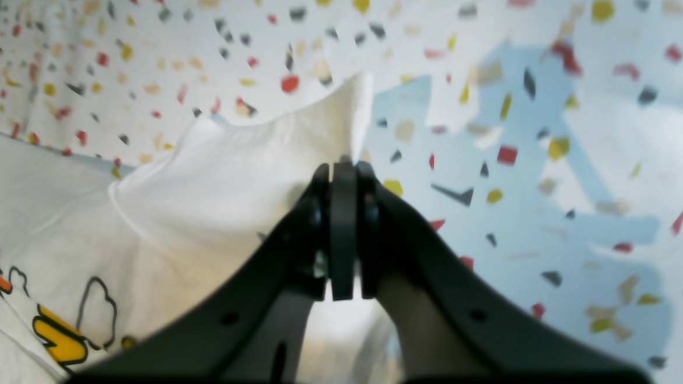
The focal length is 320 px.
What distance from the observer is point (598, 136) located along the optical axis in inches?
6.22

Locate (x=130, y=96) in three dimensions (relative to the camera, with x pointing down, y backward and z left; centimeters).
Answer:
(-7.7, -25.9, 16.8)

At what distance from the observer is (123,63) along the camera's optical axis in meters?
0.26

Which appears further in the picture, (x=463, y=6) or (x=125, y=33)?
(x=125, y=33)

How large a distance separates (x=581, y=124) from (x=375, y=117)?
0.11m

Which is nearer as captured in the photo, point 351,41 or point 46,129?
point 351,41

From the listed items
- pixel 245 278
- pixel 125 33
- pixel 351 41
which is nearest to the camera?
pixel 245 278

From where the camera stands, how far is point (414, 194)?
0.19 meters

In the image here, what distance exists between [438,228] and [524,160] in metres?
0.06

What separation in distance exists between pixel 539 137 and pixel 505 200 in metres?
0.04

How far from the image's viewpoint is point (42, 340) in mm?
274

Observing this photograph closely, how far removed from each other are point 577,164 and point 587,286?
0.06 m

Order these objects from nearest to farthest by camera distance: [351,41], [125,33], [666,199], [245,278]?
1. [245,278]
2. [666,199]
3. [351,41]
4. [125,33]

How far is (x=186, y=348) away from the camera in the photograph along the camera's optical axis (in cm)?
5.1

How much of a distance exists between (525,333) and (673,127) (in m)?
0.17

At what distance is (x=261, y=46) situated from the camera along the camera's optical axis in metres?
0.22

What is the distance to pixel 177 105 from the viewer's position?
0.801 ft

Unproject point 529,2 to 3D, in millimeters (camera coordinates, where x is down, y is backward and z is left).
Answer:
(-103, -168, -102)

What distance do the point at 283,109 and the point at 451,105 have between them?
10.7cm

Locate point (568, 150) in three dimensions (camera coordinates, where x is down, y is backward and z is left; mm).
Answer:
(-22, -162, -118)

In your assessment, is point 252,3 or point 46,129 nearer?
point 252,3

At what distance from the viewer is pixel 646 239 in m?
0.15

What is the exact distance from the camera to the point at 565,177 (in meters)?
0.16
